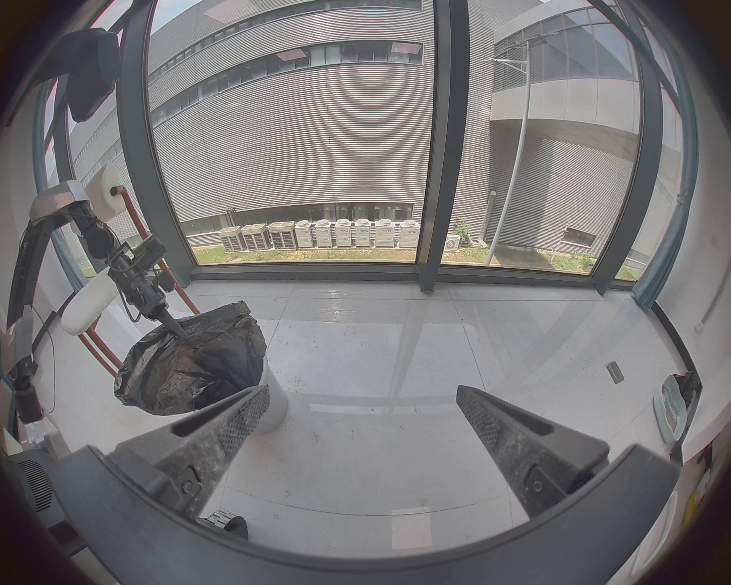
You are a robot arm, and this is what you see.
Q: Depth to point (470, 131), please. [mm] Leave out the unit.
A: 683
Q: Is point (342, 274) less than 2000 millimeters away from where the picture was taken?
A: Yep
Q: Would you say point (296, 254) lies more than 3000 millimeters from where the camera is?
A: Nope
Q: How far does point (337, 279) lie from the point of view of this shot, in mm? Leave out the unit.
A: 1088
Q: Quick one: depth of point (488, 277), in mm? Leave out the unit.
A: 1040
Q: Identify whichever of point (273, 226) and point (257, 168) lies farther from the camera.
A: point (273, 226)
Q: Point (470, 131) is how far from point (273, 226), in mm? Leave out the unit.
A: 1117
